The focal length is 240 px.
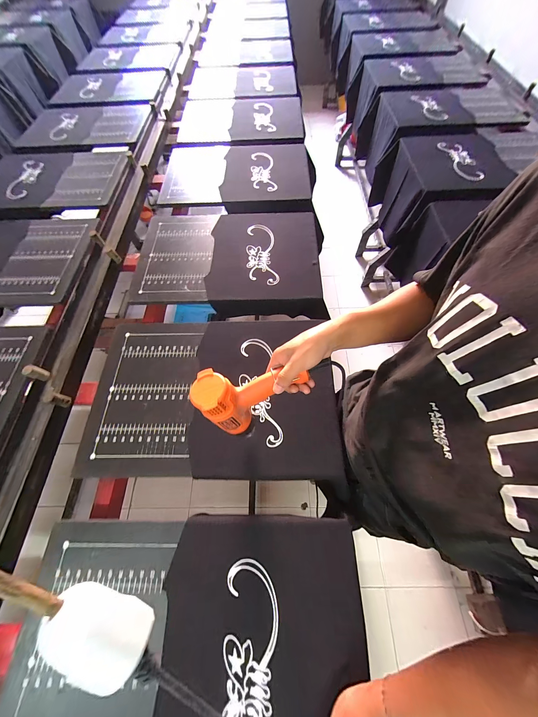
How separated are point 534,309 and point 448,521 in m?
0.22

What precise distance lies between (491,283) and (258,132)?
143.9 centimetres

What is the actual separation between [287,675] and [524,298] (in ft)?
2.07

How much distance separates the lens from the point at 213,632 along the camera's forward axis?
1.373 ft

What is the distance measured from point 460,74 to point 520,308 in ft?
9.00

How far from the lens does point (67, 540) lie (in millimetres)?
485

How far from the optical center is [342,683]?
38.9 cm

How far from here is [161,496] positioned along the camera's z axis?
0.53 metres

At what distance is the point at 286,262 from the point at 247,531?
741 millimetres

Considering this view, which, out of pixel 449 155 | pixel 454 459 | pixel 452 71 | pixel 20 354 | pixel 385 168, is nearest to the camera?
pixel 454 459

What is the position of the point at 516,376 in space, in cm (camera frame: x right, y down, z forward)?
(20.0, 1.4, 19.7)

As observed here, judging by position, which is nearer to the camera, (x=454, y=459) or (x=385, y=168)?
(x=454, y=459)

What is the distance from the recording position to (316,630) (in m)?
0.42

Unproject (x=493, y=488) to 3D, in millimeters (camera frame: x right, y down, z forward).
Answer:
(192, 112, 208)

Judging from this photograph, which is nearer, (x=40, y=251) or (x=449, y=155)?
(x=40, y=251)

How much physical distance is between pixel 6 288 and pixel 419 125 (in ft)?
6.27

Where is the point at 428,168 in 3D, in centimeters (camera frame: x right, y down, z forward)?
(85.4, -102.0, 130.2)

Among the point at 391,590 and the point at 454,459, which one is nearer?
the point at 454,459

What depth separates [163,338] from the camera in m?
0.69

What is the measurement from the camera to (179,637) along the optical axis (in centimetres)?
41.1

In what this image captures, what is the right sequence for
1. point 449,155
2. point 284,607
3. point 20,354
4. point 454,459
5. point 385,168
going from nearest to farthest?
point 454,459 → point 284,607 → point 20,354 → point 449,155 → point 385,168

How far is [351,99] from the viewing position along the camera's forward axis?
1900 mm

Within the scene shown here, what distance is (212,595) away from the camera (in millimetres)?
438
